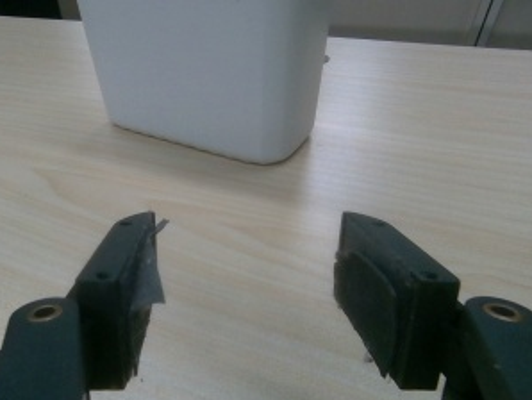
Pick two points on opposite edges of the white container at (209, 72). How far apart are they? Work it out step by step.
Actual span ≈ 14.5 cm
Opposite edges: (99, 82), (320, 82)
Apparent span = 320 - 99 = 221 px
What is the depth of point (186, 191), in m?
0.220
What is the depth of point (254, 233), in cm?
19.0
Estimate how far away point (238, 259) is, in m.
0.177
